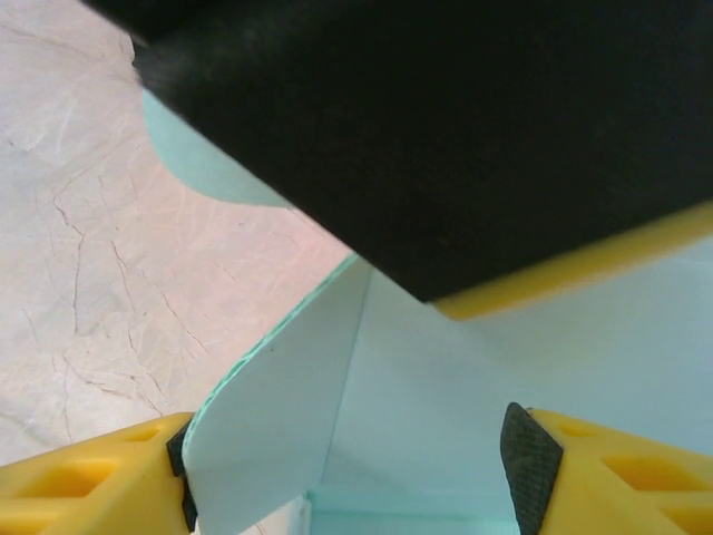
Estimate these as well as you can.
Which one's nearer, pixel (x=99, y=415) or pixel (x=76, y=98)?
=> pixel (x=99, y=415)
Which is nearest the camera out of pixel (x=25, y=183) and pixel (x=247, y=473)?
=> pixel (x=247, y=473)
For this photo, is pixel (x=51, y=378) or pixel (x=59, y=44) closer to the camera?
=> pixel (x=51, y=378)
